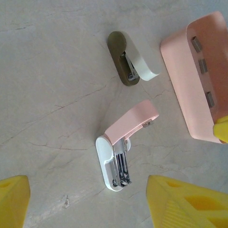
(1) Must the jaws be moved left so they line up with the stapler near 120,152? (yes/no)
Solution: No
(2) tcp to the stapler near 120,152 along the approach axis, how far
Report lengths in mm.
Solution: 88 mm
